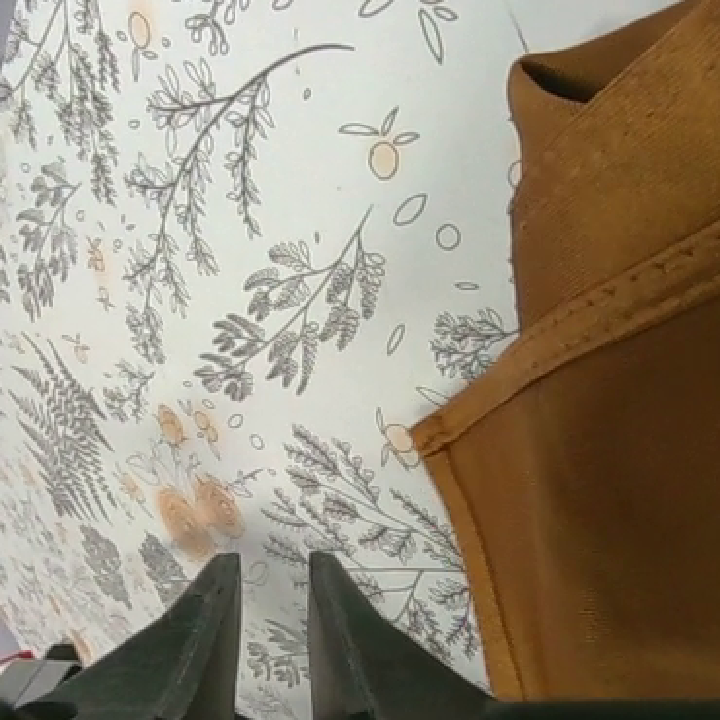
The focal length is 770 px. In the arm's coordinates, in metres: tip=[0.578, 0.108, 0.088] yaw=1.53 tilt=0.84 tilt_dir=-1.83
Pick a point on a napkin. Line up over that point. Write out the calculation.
Napkin: pixel (666, 477)
Spot straight below the gripper: (473, 435)
Error right in the picture ~ 0.044 m
Error up in the picture ~ 0.016 m (measured in the arm's xy plane; from this camera angle, the point appears below the landing spot)
Picture right, in the arm's axes = (cos(yaw), sin(yaw)) = (cos(1.53), sin(1.53)) = (0.041, 0.999)
Picture up, in the arm's axes = (-sin(yaw), cos(yaw)) = (-0.999, 0.041)
Move = error right * picture right + error up * picture up = 0.044 * (0.041, 0.999) + 0.016 * (-0.999, 0.041) = (-0.014, 0.045) m
Goal = tip + move = (0.578, 0.108) + (-0.014, 0.045) = (0.564, 0.153) m
Length of the move = sqrt((-0.014)**2 + 0.045**2) = 0.047 m
Lined up already (within 0.02 m)? 0.047 >= 0.02, so no
